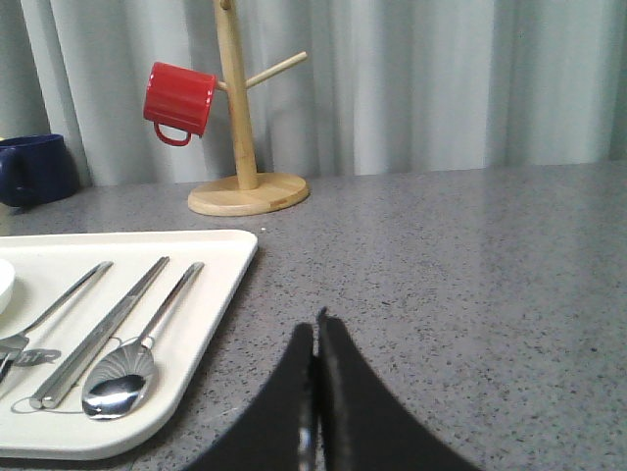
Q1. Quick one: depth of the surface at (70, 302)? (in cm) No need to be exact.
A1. The surface at (70, 302) sits about 37 centimeters away.

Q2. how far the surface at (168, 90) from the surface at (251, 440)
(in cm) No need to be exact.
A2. It comes to 49 centimeters.

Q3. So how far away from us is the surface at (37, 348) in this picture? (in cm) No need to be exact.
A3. Roughly 31 centimeters from the viewpoint.

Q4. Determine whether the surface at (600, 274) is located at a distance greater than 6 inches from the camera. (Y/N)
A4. Y

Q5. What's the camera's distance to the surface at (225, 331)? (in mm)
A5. Roughly 321 millimeters from the viewpoint.

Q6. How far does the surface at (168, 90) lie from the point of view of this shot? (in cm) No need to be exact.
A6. Close to 51 centimeters.

